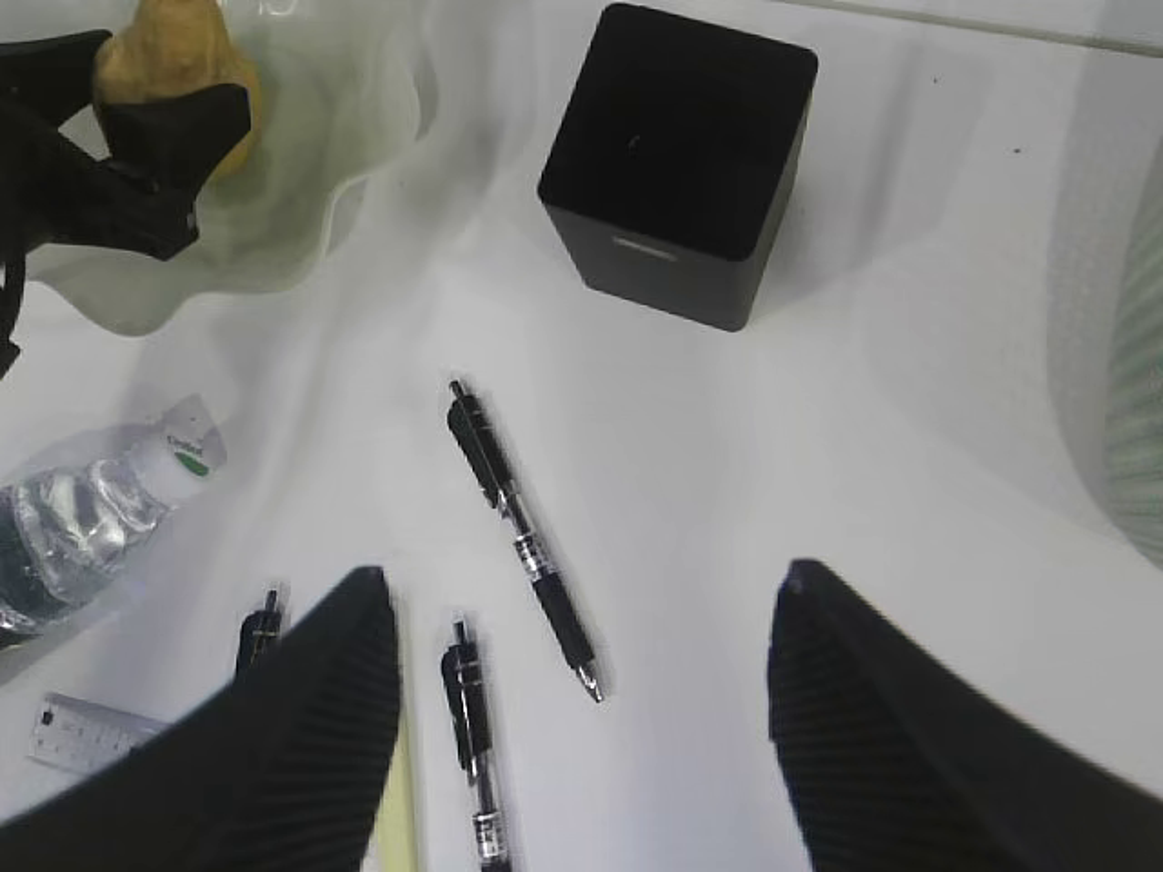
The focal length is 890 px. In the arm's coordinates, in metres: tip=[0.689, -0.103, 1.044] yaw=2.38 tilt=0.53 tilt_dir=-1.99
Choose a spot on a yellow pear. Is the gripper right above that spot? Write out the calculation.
Yellow pear: at (175, 49)
Where the gripper would land: (682, 500)
Gap right in the image ≈ -0.187 m
Gap up in the image ≈ 0.174 m
Image right, in the arm's axes = (cos(yaw), sin(yaw)) = (cos(2.38), sin(2.38)) = (-0.724, 0.690)
Image up, in the arm's axes = (-sin(yaw), cos(yaw)) = (-0.690, -0.724)
Move = gap right × image right + gap up × image up = -0.187 × (-0.724, 0.690) + 0.174 × (-0.690, -0.724) = (0.015, -0.255) m
New position = tip + move = (0.689, -0.103) + (0.015, -0.255) = (0.704, -0.358) m
Length of the move = √(0.015² + (-0.255)²) = 0.255 m
Lined up (within 0.02 m)? 0.255 ≥ 0.02, so no
